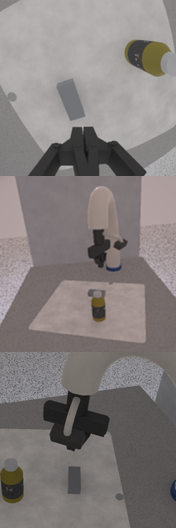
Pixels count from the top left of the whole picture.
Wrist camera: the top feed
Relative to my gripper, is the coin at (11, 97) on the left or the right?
left
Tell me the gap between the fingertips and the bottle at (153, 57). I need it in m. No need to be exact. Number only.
0.14
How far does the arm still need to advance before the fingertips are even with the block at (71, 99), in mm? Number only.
131
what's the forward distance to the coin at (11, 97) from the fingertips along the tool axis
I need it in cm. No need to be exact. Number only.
15
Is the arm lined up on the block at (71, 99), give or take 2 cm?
nope
